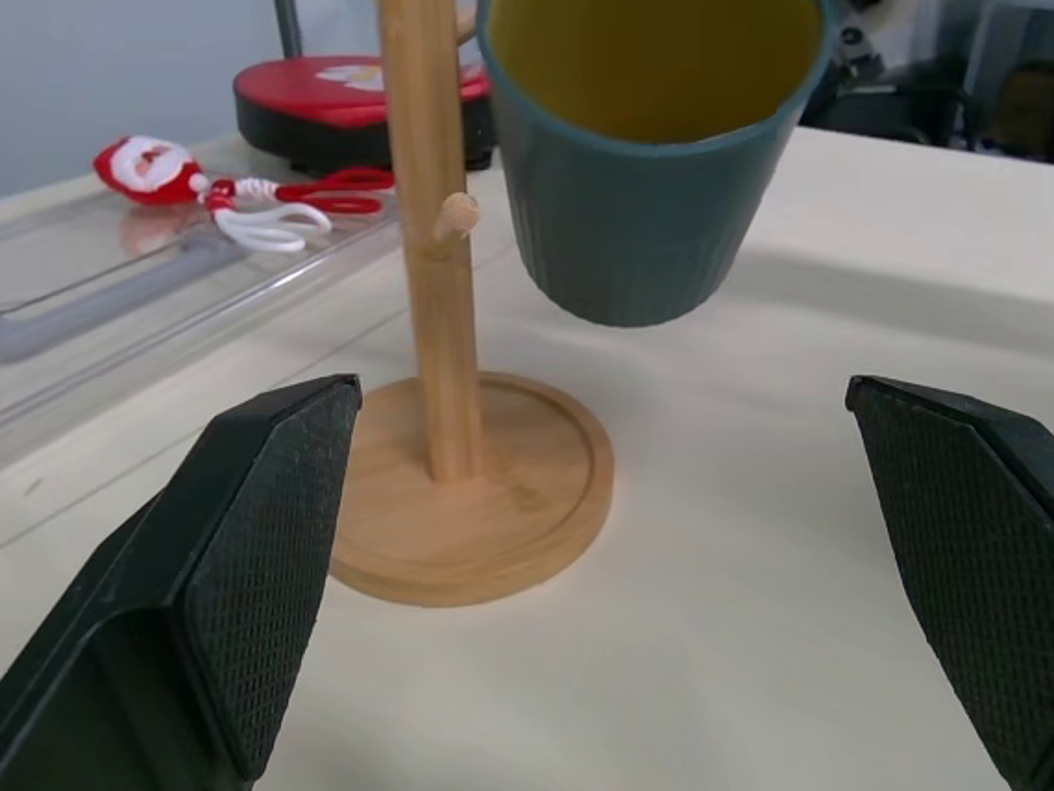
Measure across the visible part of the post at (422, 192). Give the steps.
Actual span ~ 2.0 cm
Opposite edges: (398, 194), (462, 190)
Span in the image = sqrt((462 - 398)**2 + (194 - 190)**2) = 64 px
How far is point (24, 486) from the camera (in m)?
0.30
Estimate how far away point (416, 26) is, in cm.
19.9
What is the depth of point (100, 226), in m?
0.51
